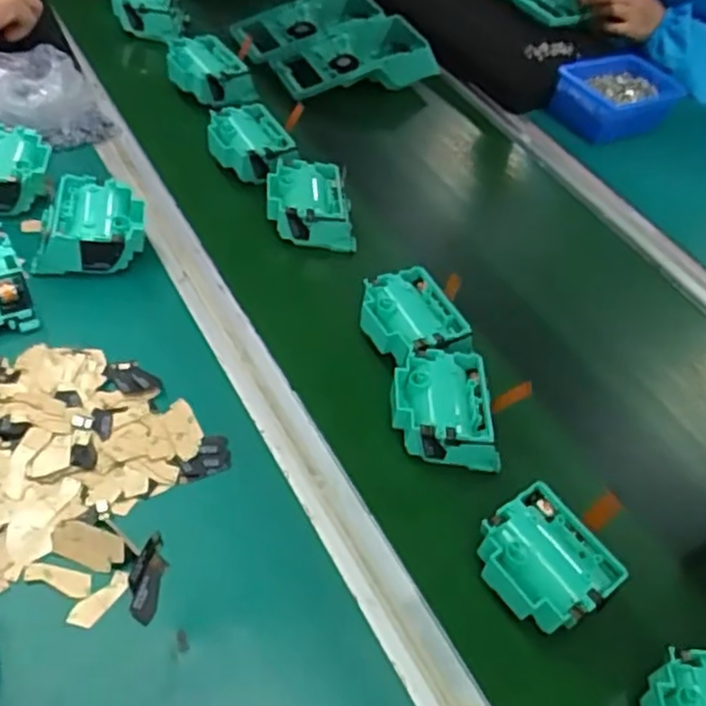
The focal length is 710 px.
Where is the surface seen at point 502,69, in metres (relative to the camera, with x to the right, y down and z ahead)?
(0.199, -0.376, 0.936)

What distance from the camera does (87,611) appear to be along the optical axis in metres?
0.376

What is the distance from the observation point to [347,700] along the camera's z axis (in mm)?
373

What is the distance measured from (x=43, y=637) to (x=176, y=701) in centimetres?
7.7

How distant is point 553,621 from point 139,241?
391 mm

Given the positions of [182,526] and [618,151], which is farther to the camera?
[618,151]

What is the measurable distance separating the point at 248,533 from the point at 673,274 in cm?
51.6

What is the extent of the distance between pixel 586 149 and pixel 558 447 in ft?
1.559

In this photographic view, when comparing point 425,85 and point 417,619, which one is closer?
point 417,619

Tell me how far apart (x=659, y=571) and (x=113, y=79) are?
0.769m

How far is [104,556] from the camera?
1.285 ft

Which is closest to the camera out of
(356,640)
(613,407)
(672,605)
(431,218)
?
(356,640)

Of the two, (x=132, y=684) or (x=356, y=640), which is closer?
(x=132, y=684)

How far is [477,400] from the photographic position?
48.9cm

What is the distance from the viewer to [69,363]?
0.471 meters

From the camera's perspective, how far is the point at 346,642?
0.392 meters

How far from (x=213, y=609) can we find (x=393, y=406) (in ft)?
0.573

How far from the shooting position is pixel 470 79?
0.936 m

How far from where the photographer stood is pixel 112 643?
36.9cm

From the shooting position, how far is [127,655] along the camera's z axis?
36.7cm

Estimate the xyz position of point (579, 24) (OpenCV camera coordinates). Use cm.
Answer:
(31.9, -46.2, 99.2)

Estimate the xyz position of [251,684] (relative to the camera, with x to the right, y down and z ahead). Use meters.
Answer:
(-0.053, 0.174, 0.370)

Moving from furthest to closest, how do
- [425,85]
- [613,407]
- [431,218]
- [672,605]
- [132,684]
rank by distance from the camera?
[425,85] > [431,218] > [613,407] > [672,605] > [132,684]
